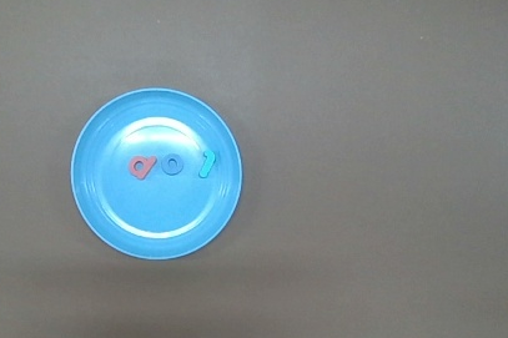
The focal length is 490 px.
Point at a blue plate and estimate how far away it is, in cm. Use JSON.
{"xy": [157, 162], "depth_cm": 57.7}
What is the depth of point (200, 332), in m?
0.61
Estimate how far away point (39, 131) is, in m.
0.57
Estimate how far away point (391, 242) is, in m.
0.60
